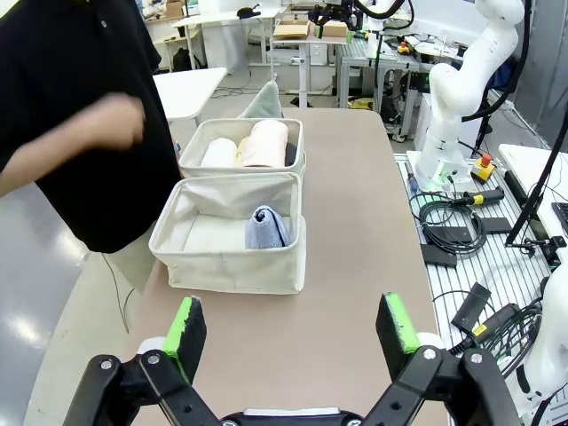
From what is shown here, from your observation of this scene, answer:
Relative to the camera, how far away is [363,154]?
939 millimetres

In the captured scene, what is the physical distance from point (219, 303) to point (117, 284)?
138.9 cm

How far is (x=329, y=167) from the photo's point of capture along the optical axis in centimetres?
89.9

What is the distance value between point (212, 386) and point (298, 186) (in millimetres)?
412

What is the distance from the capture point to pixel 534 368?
1.207 feet

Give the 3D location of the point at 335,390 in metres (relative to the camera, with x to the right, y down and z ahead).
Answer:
(0.090, 0.291, 0.480)

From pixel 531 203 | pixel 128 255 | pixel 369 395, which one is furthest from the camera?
pixel 128 255

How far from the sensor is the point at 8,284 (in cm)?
167.8

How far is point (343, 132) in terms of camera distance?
103.4 centimetres

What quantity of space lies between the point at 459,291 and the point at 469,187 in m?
0.44

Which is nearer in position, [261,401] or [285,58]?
[261,401]

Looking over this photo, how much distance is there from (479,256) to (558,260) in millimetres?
296

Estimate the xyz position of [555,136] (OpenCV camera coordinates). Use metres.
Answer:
(2.993, -0.879, 2.521)

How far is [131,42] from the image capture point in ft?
1.83

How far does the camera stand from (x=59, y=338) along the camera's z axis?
4.660 ft

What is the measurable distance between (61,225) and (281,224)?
2.27 m

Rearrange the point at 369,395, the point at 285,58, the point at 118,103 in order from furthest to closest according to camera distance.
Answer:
the point at 285,58 → the point at 118,103 → the point at 369,395

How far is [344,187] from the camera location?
32.88 inches

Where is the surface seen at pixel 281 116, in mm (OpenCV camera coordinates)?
(-2, -313, 976)

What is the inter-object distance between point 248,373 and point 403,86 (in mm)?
2580

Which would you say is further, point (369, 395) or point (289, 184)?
point (289, 184)

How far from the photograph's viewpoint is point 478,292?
2.373 feet

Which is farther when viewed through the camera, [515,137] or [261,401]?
[515,137]
